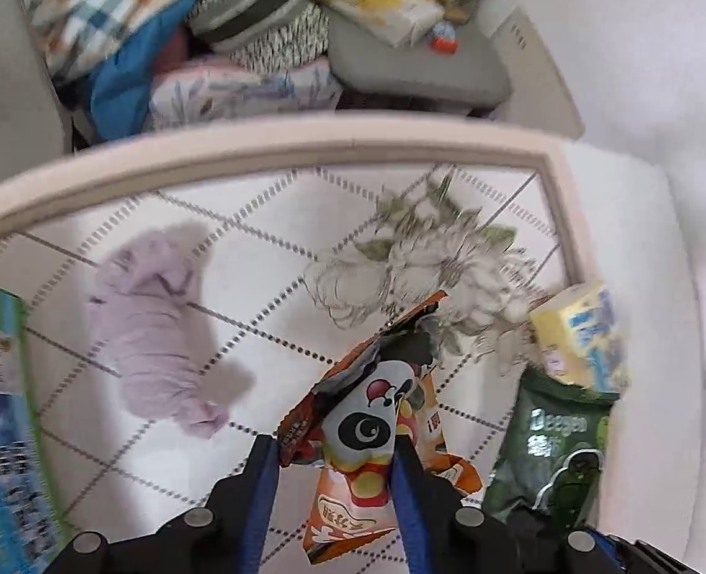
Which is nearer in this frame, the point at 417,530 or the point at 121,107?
the point at 417,530

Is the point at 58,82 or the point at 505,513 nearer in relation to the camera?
the point at 505,513

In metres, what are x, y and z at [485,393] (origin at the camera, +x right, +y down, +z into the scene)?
(0.097, 0.074, 0.256)

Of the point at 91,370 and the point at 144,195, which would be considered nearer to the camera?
the point at 91,370

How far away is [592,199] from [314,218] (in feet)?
0.95

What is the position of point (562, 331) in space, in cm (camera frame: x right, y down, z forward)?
(14.9, 2.6, 24.0)

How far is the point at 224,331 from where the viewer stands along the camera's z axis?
217 mm

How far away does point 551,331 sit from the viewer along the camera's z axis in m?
0.25

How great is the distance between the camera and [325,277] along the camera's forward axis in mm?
240

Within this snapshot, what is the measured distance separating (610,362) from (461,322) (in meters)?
0.13

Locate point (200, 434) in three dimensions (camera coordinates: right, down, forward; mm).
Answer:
(-78, 73, 172)

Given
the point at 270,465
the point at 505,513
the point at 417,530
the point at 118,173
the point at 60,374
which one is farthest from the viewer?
the point at 118,173

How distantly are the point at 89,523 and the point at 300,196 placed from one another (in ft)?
0.85

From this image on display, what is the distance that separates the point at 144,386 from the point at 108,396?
0.06 m

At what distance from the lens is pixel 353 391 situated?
126mm

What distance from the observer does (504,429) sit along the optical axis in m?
0.26

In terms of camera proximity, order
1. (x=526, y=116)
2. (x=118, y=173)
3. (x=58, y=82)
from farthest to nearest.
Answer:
(x=526, y=116)
(x=58, y=82)
(x=118, y=173)

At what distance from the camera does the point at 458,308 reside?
0.857ft

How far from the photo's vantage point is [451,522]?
6.8cm

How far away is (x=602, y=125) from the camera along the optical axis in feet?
1.81

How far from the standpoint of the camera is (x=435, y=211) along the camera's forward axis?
271 mm

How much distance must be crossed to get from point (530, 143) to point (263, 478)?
35.4 cm
